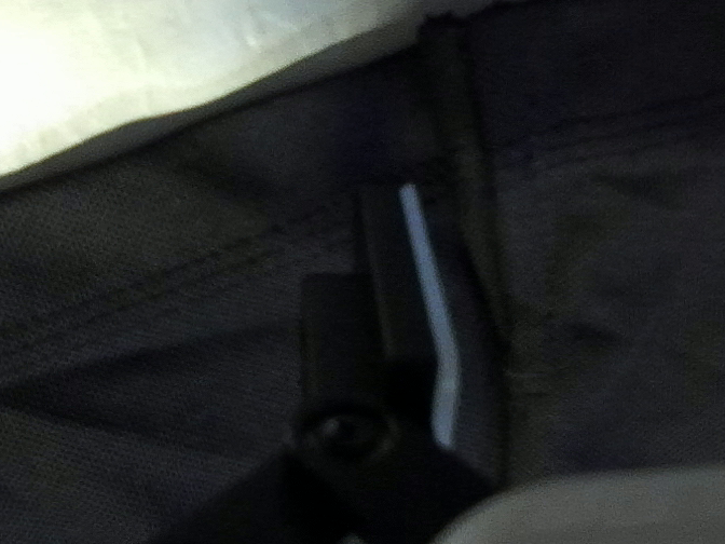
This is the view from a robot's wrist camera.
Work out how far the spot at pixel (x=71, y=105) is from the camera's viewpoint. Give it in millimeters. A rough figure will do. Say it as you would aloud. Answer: One hundred forty-nine millimetres.
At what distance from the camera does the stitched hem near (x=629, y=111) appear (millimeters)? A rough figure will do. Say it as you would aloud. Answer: One hundred sixty-nine millimetres.
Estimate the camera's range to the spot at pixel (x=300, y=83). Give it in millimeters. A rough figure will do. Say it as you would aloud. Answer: One hundred sixty millimetres.
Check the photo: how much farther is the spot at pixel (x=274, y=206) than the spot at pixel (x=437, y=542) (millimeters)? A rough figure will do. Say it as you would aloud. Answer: Eighty-two millimetres.
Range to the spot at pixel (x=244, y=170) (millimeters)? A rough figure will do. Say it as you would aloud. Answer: One hundred fifty-seven millimetres.
